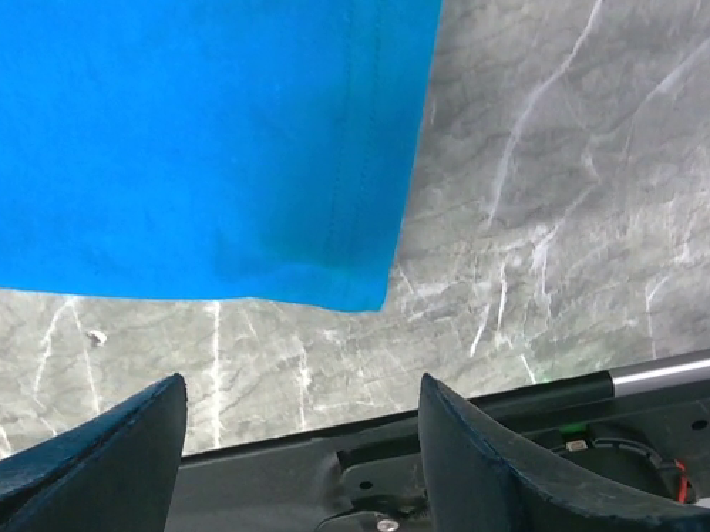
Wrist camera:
Which direction and how far sideways to align the fingertips with the blue cloth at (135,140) (mm)? Roughly is fine. Return JSON. Count right as positive.
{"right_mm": -50}
Tell me the distance from the viewpoint to the blue cloth. (Unit: mm) Roughly is fine. Return JSON.
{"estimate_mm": 167}
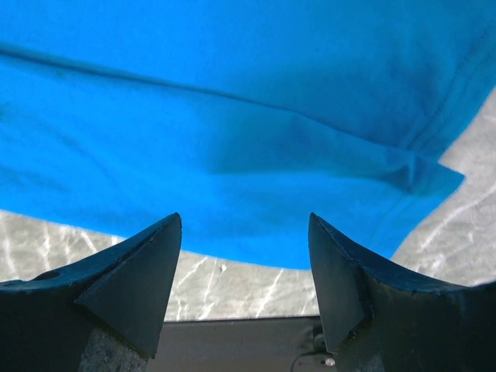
Tell me the distance from the viewpoint to the blue cloth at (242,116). (Unit: mm) Roughly is fine. Return JSON.
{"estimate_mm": 162}
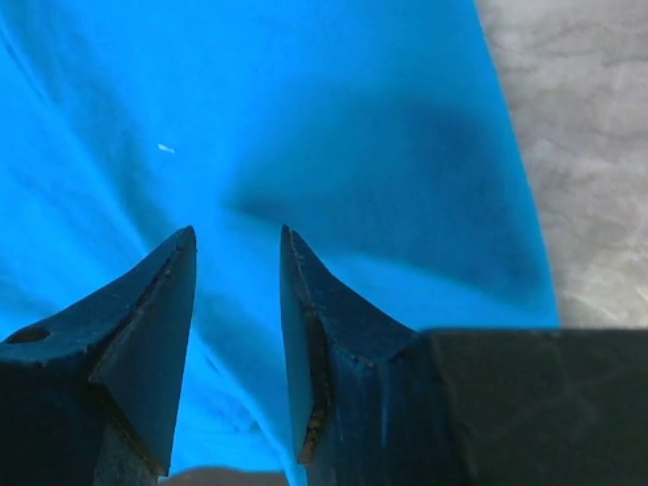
Tell me the distance from the viewpoint to the blue cloth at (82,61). (Unit: mm) Roughly is fine. Return JSON.
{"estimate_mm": 149}
